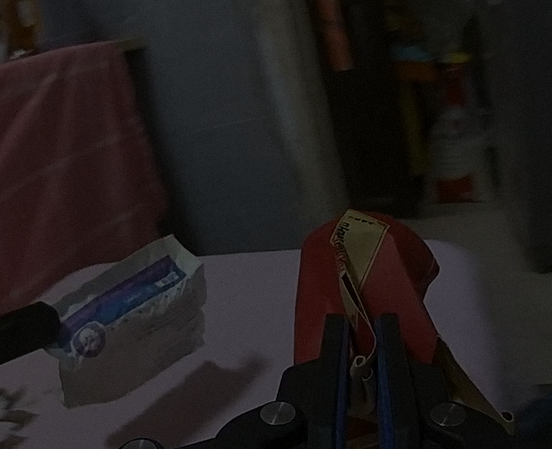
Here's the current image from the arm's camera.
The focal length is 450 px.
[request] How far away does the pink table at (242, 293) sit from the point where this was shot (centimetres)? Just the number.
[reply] 35.3
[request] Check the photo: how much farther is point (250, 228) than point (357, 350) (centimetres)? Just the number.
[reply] 63.0
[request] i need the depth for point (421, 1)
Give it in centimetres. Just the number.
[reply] 150.1
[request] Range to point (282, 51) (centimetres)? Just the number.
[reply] 60.9
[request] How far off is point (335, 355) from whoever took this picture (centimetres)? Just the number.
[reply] 9.9
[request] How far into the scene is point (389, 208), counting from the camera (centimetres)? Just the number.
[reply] 148.5
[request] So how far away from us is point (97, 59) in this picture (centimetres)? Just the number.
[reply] 57.1
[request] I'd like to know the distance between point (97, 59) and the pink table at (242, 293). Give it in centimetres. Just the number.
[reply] 42.6
